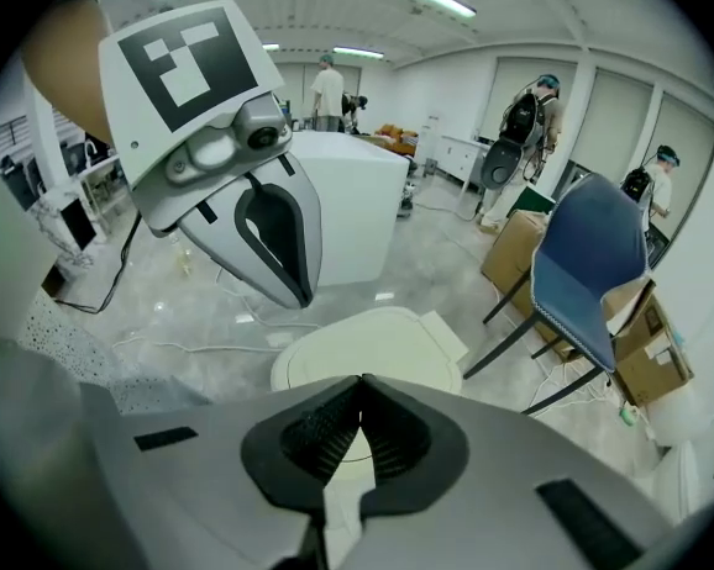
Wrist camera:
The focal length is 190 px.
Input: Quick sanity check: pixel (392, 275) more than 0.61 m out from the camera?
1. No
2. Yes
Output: 2
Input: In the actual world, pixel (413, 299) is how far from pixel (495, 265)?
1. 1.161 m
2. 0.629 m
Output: 2
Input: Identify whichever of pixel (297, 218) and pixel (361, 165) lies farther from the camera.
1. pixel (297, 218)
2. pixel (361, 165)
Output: 2
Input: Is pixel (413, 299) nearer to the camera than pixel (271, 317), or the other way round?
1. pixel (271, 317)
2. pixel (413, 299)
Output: 1
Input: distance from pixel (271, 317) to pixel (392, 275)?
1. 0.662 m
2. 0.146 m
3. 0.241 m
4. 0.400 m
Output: 1
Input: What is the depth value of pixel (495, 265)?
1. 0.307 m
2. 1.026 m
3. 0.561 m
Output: 2
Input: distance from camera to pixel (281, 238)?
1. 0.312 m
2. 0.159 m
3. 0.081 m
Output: 2
